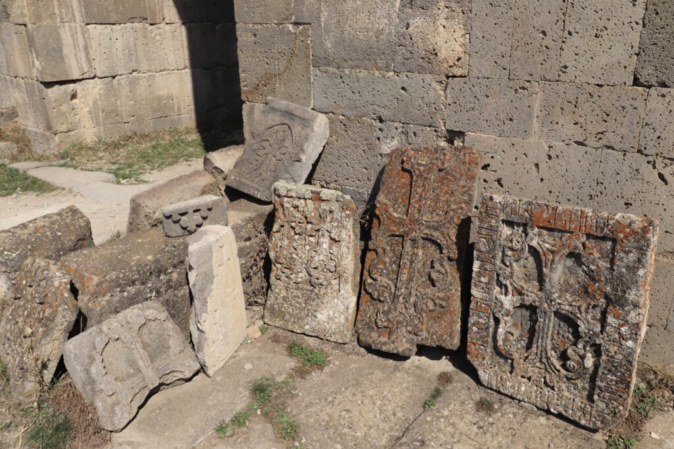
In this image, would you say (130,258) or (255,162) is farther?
(255,162)

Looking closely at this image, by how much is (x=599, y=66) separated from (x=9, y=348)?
4023 millimetres

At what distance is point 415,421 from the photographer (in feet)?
10.9

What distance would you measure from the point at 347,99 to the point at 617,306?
2.61 metres

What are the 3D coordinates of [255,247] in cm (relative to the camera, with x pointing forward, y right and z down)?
(446, -63, 18)

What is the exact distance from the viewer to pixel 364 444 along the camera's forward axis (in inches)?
126

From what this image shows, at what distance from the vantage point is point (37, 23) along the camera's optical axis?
729 cm

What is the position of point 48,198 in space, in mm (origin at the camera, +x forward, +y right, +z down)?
(6266, -3159, -288)

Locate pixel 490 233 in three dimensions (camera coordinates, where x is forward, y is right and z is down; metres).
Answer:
(3.31, 0.89, 0.05)

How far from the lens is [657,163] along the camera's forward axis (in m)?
3.45

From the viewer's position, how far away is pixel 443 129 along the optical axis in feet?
14.0

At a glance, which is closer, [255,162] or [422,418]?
[422,418]

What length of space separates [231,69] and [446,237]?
7.03m

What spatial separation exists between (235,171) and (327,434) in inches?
95.3

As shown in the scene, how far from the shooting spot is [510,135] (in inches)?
155

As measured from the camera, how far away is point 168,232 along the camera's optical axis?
4012mm

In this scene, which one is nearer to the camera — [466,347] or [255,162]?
[466,347]

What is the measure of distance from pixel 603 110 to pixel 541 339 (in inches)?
58.3

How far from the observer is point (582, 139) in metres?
3.67

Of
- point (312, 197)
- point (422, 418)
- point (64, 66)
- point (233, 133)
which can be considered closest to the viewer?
point (422, 418)

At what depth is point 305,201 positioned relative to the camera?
4.00 meters

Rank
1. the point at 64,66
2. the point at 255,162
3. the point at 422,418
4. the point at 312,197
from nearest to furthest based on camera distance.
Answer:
the point at 422,418, the point at 312,197, the point at 255,162, the point at 64,66

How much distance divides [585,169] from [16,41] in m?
7.28
